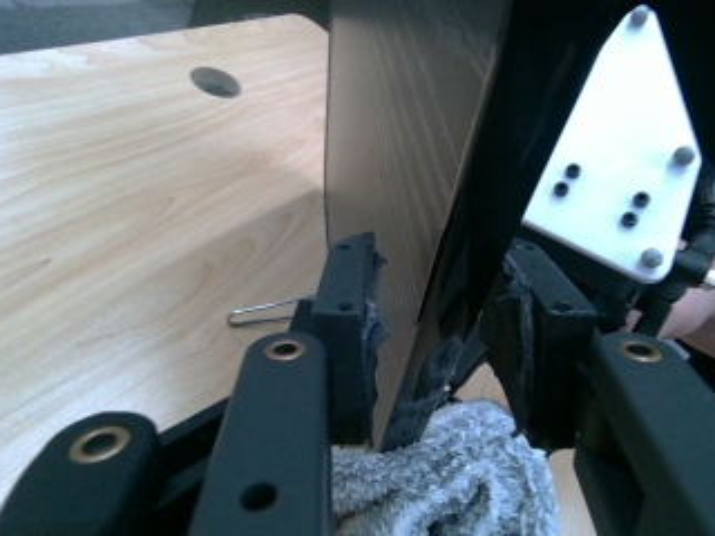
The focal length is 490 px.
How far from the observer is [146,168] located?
37.4cm

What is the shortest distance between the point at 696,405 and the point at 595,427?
1.5 centimetres

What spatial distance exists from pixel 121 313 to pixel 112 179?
11.6 centimetres

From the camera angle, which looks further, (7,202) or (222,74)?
(222,74)

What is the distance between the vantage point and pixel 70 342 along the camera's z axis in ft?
0.889

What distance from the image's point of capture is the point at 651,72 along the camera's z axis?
0.460 feet

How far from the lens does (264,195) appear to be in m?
0.408

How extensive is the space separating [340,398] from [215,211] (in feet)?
1.048

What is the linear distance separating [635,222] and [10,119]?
1.324 feet

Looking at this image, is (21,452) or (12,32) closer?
(21,452)

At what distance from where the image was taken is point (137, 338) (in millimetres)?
288

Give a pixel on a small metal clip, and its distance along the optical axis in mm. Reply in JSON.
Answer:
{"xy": [267, 309], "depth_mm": 337}

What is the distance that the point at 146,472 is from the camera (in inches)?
2.29

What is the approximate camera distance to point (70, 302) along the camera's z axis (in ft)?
0.934

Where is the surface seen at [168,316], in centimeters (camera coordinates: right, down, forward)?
(-11.6, 3.0, 30.5)

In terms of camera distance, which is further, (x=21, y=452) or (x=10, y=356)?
(x=10, y=356)

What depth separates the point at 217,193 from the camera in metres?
0.389

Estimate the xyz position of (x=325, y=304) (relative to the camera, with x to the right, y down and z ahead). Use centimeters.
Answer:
(-0.5, 0.6, 8.1)
